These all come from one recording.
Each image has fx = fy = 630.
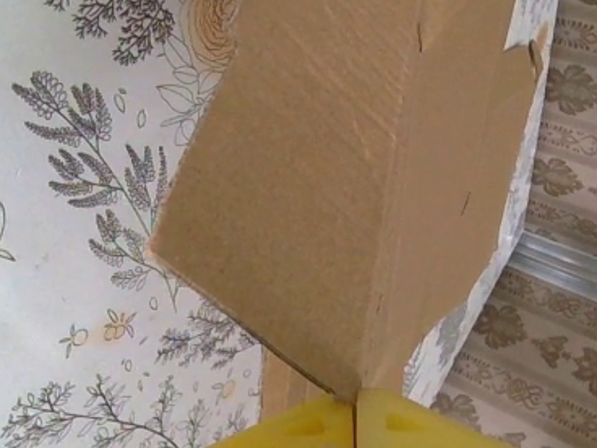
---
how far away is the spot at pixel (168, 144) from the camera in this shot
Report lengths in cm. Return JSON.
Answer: {"answer_cm": 20.3}
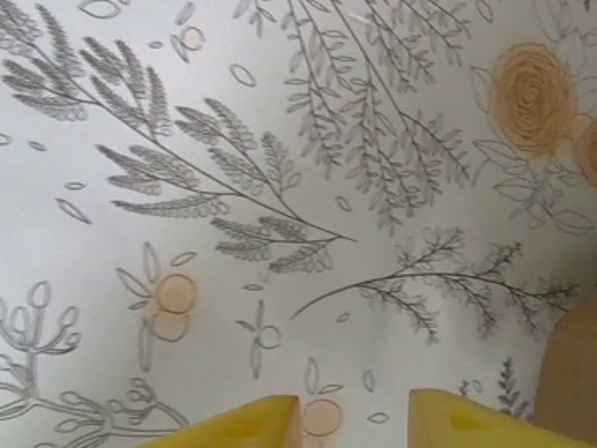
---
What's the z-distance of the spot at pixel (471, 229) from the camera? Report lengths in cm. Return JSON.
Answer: {"answer_cm": 20.8}
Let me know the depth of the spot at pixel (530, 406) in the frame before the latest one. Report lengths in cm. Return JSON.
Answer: {"answer_cm": 75.5}
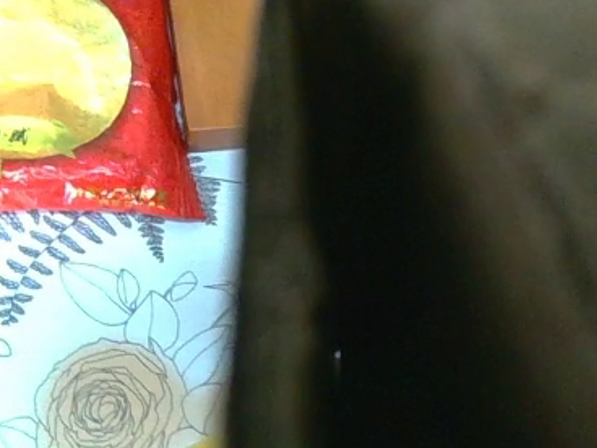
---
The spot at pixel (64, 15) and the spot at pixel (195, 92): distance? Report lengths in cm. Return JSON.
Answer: {"answer_cm": 4.4}
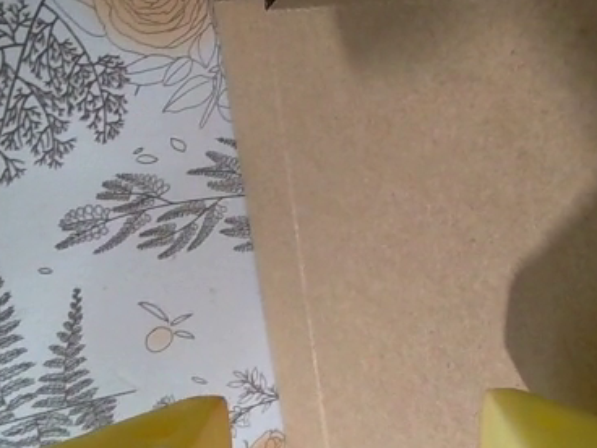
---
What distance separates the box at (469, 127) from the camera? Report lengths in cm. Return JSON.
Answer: {"answer_cm": 9.9}
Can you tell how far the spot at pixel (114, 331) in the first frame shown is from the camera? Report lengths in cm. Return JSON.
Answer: {"answer_cm": 21.6}
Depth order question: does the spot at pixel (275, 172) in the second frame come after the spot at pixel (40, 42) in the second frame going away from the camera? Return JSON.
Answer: {"answer": true}
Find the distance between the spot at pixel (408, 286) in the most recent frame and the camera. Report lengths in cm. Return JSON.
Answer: {"answer_cm": 12.7}
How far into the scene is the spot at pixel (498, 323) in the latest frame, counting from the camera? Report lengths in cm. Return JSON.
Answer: {"answer_cm": 10.4}
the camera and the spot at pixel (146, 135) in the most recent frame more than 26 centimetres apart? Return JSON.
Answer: {"answer": false}
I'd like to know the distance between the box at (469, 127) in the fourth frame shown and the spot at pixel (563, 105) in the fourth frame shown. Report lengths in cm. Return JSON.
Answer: {"answer_cm": 1.9}
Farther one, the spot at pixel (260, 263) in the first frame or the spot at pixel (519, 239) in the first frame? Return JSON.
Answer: {"answer": "spot at pixel (519, 239) in the first frame"}
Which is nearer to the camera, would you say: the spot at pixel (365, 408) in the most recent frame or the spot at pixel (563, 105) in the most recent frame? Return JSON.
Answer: {"answer": "spot at pixel (563, 105) in the most recent frame"}
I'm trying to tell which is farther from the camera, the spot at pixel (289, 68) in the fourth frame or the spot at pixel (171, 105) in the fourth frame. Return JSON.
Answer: {"answer": "spot at pixel (171, 105) in the fourth frame"}
